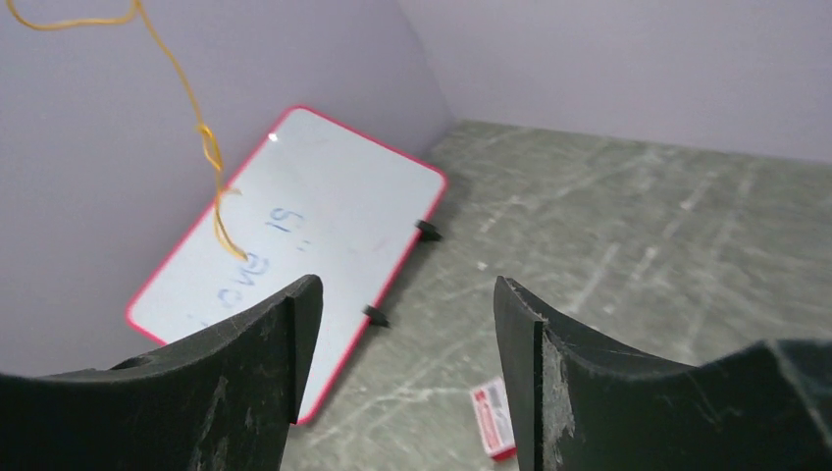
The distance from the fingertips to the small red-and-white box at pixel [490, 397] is 12.7 inches.
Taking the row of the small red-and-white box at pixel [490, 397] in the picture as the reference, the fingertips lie above it.
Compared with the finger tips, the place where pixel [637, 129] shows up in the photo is higher.
